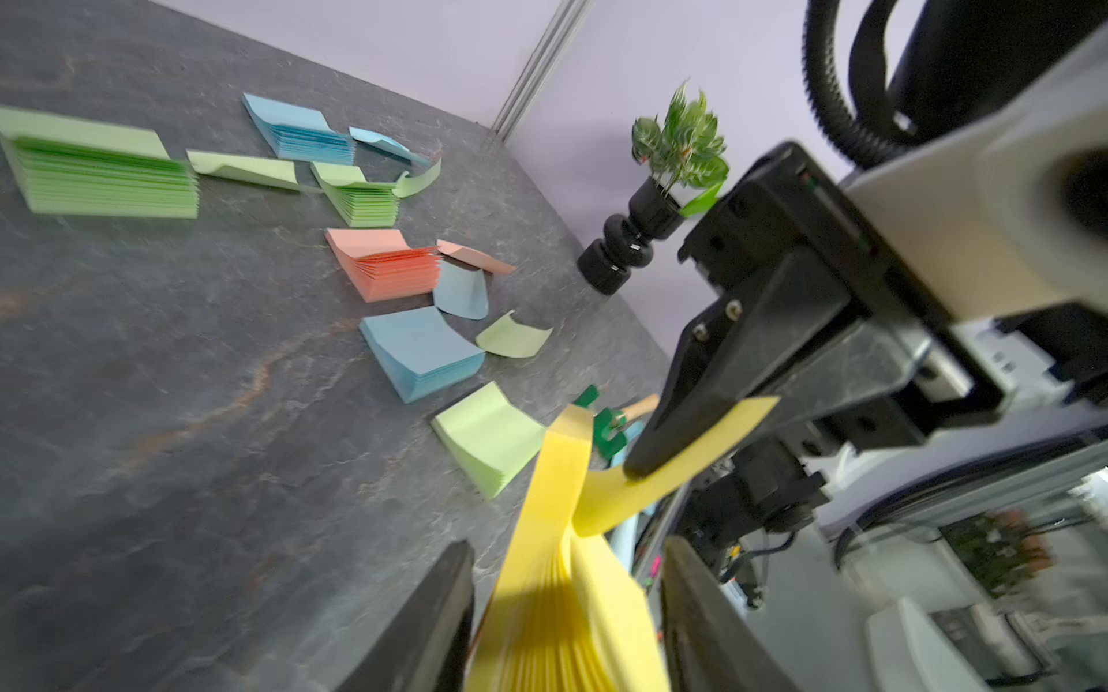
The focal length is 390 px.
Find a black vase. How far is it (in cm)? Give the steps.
Position in the image: (652, 219)
Edge pixels: (608, 218), (650, 260)
Span in pixels = √((650 − 608)² + (260 − 218)²) = 59 px
Physical span ≈ 9.7 cm
Depth = focal length × physical span / span in pixels = 390 × 9.7 / 59 = 64.1 cm
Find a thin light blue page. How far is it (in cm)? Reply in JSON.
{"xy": [459, 292], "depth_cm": 43.5}
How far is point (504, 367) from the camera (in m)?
0.411
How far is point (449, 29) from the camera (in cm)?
64.0
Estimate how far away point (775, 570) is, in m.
0.515
